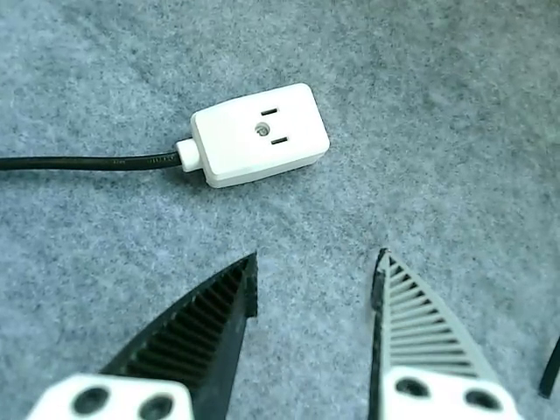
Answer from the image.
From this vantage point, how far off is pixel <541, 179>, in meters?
0.198

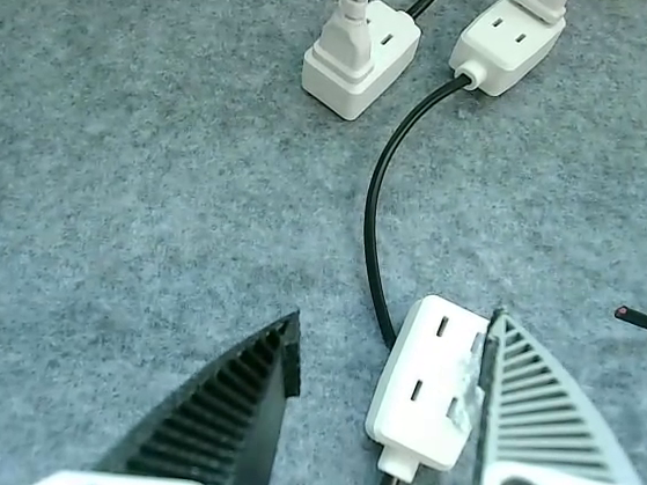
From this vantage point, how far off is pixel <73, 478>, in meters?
0.075

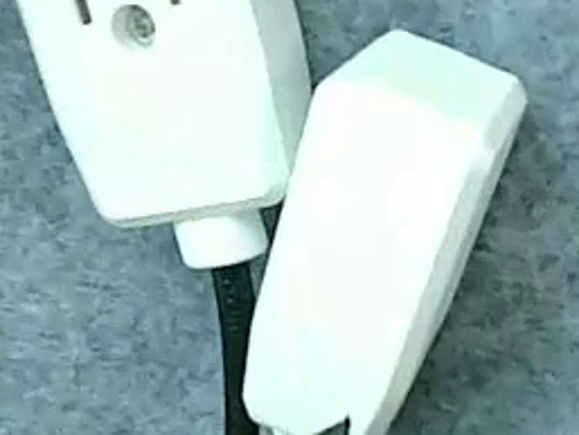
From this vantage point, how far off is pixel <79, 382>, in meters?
0.171

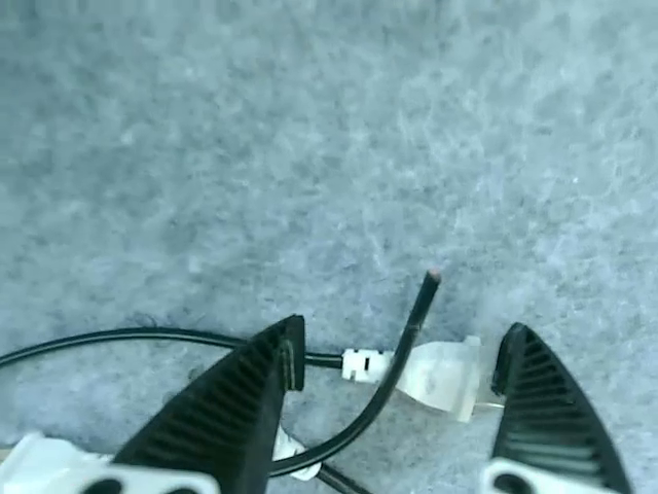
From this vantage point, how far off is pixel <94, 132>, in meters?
0.114

